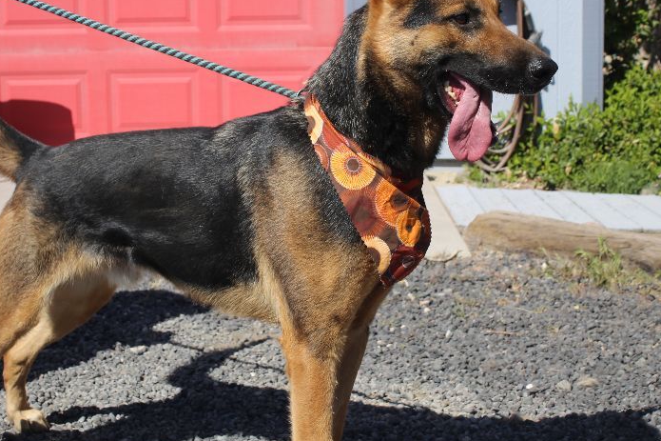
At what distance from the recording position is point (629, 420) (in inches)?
144

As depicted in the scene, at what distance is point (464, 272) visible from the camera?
5.26 metres

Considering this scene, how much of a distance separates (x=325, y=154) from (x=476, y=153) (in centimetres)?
45

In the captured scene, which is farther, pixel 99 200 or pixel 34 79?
pixel 34 79

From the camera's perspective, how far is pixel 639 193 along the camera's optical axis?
711cm

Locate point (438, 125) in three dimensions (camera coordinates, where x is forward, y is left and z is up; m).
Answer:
(2.82, -0.33, 0.29)

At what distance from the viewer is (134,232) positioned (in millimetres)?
3076

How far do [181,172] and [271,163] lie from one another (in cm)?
33

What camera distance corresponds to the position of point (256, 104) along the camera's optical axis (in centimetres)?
772

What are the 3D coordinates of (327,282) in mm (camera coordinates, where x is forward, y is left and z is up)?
(2759, 9, -183)

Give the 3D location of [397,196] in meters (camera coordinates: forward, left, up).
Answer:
(2.78, -0.20, 0.07)

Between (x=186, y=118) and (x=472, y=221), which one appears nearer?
(x=472, y=221)

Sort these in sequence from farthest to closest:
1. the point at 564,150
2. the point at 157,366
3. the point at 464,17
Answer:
the point at 564,150, the point at 157,366, the point at 464,17

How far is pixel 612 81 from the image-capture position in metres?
8.38

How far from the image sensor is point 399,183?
2813 millimetres

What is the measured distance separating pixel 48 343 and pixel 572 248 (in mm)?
3085

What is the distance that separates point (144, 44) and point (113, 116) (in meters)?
4.45

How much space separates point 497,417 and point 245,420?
994 millimetres

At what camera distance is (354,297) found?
2784 mm

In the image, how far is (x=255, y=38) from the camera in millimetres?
7595

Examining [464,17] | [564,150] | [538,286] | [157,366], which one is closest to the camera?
[464,17]

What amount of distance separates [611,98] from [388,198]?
18.0 ft

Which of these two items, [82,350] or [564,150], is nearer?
[82,350]
